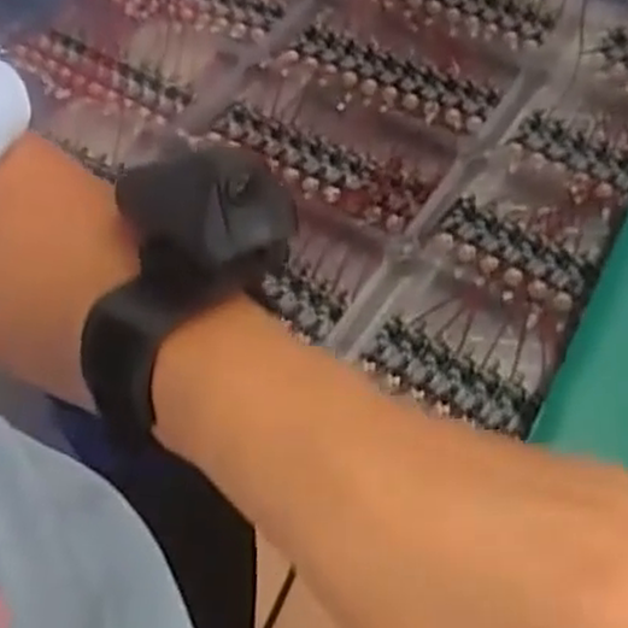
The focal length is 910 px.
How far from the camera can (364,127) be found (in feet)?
2.005

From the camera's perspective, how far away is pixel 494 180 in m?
0.576

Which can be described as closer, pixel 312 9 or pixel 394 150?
pixel 394 150

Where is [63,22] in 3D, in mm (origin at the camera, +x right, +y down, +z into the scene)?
(-194, -227, 691)

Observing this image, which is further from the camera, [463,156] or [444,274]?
[463,156]

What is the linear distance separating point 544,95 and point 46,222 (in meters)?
0.411

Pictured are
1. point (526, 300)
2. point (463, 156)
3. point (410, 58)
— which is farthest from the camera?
point (410, 58)

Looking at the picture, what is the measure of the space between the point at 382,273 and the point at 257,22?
253 millimetres

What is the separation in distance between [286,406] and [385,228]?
331mm

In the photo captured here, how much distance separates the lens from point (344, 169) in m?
0.594

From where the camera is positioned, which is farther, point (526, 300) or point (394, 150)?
point (394, 150)

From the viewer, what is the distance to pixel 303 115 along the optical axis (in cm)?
61.9

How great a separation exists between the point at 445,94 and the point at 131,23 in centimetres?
24.8

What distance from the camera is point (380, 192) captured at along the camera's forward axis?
1.885 feet

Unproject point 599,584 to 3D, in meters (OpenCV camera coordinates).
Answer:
(0.061, 0.057, 0.199)

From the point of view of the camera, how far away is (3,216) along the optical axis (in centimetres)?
31.6

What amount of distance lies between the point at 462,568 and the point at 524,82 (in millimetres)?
480

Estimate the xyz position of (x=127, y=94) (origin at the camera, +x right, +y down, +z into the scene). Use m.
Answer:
(-0.134, -0.159, 0.644)

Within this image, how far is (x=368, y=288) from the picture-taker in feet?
1.798

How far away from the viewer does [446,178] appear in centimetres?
57.8

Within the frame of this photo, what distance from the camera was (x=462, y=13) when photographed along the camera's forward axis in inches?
25.89

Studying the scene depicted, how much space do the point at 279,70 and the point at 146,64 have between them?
10.6 cm

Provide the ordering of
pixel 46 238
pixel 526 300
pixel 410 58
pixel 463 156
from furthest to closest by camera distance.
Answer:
1. pixel 410 58
2. pixel 463 156
3. pixel 526 300
4. pixel 46 238
